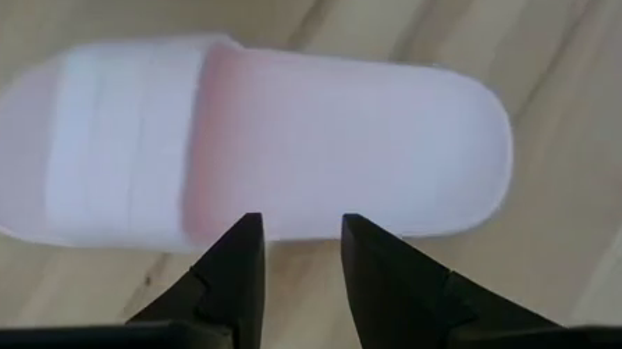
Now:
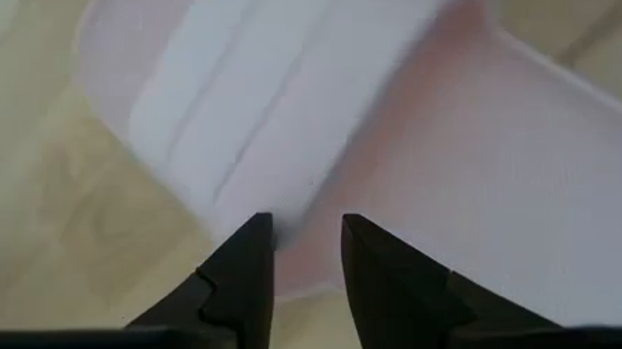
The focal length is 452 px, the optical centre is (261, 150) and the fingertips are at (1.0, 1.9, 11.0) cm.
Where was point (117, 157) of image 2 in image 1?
out of view
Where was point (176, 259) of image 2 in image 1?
[35, 306]
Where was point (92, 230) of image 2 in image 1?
out of view
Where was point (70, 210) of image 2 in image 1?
out of view
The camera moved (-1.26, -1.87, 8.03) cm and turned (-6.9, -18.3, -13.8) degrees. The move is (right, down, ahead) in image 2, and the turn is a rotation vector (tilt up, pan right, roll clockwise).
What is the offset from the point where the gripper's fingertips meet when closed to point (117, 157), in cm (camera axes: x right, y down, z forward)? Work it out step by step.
In image 1: out of view, so can't triangulate
Depth: about 20.1 cm
Right of the camera = (x - centre x) * depth / focal length = (117 - 261) * 20.1 / 452 = -6.4 cm
Down from the camera = (y - centre y) * depth / focal length = (157 - 150) * 20.1 / 452 = 0.3 cm
Offset = (right, down, depth) - fingertips = (-6.4, 0.3, 20.1) - (1.0, 1.9, 11.0) = (-7.4, -1.6, 9.1) cm
Would closing now pinch that exact spot? no
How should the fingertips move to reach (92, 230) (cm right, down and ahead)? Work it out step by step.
In image 1: out of view, so can't triangulate
Depth: about 20.6 cm
Right of the camera = (x - centre x) * depth / focal length = (92 - 261) * 20.6 / 452 = -7.7 cm
Down from the camera = (y - centre y) * depth / focal length = (230 - 150) * 20.6 / 452 = 3.6 cm
Offset = (right, down, depth) - fingertips = (-7.7, 3.6, 20.6) - (1.0, 1.9, 11.0) = (-8.7, 1.7, 9.6) cm
Would closing now pinch that exact spot? no
